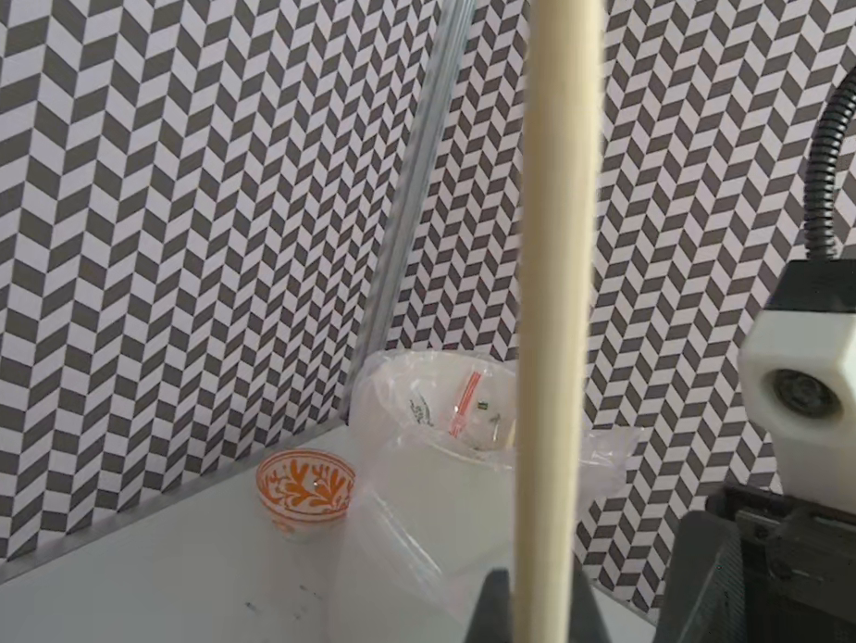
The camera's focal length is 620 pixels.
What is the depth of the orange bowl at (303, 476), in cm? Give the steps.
True span ≈ 8.9 cm
Edges: (298, 448), (316, 530)
Apparent span = √((316 − 298)² + (530 − 448)²) = 84 px
Depth = focal length × true span ÷ apparent span = 620 × 8.9 ÷ 84 = 65.7 cm
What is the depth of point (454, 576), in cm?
47.2
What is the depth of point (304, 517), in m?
0.630
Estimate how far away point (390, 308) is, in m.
0.897
